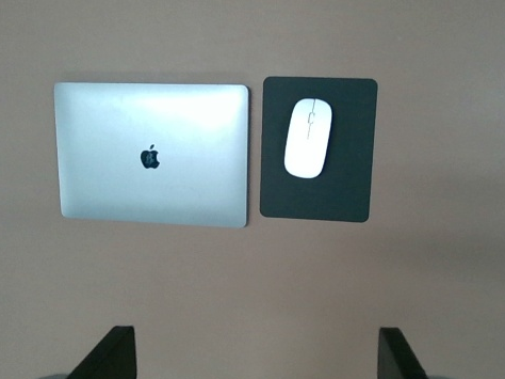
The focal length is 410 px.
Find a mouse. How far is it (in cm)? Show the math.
Pixel: (311, 117)
Opposite edges: (300, 177), (315, 99)
Span in pixels = √((315 − 300)² + (177 − 99)²) = 79 px
Physical span ≈ 11.4 cm
Distance = focal length × physical span ÷ span in pixels = 410 × 11.4 ÷ 79 = 59.2 cm
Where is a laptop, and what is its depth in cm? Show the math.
Pixel: (152, 153)
Opposite edges: (149, 221), (151, 83)
Span in pixels = √((151 − 149)² + (221 − 83)²) = 138 px
Physical span ≈ 21.1 cm
Distance = focal length × physical span ÷ span in pixels = 410 × 21.1 ÷ 138 = 62.7 cm
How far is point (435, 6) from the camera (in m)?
0.563
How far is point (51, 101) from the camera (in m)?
0.638
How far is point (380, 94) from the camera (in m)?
0.588
